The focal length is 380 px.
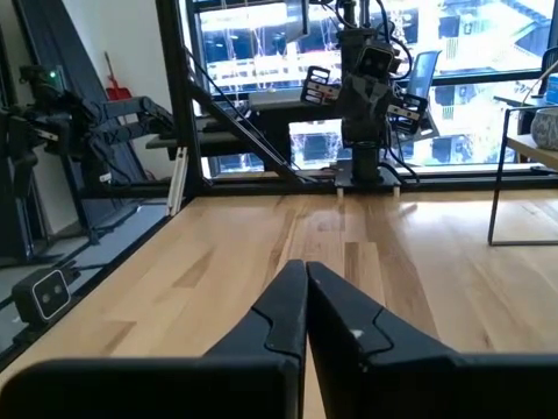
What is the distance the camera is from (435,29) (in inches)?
137.99

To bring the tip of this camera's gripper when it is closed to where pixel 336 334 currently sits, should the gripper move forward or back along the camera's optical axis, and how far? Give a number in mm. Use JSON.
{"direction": "back", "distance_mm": 37}

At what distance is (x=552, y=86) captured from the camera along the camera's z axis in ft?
7.057

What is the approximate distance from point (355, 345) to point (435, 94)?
401.5 centimetres

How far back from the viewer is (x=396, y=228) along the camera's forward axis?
590 millimetres

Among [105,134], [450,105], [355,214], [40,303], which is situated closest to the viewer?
[40,303]

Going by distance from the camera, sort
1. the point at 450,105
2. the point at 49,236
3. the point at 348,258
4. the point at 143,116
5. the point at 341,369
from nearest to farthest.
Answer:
the point at 341,369, the point at 348,258, the point at 143,116, the point at 49,236, the point at 450,105

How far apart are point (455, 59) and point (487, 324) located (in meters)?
3.814

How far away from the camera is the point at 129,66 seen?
11.924 feet

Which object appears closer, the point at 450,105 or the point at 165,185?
the point at 165,185

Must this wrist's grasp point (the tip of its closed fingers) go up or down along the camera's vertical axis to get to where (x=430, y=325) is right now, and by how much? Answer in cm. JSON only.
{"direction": "down", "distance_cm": 9.5}

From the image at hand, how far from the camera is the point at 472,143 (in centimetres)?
367.1

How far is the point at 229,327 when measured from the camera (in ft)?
1.283

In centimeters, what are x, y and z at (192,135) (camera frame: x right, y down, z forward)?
(-17.8, -15.2, 77.5)

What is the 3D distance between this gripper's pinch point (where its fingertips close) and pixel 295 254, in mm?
429

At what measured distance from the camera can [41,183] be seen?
287.4 centimetres

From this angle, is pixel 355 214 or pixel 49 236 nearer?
pixel 355 214

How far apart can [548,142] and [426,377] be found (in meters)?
0.436

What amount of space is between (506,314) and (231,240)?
0.376 m

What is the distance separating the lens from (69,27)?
2968 mm

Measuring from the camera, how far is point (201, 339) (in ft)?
1.235

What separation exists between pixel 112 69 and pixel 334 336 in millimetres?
4189

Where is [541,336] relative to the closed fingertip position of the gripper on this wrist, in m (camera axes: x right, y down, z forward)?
(0.232, 0.098, 0.237)

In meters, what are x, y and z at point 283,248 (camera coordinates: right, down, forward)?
(0.006, 0.057, 0.554)

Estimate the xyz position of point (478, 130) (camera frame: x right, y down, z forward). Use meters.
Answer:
(1.916, -0.754, 3.625)

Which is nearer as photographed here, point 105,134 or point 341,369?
point 341,369

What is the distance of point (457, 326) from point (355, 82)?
1.148ft
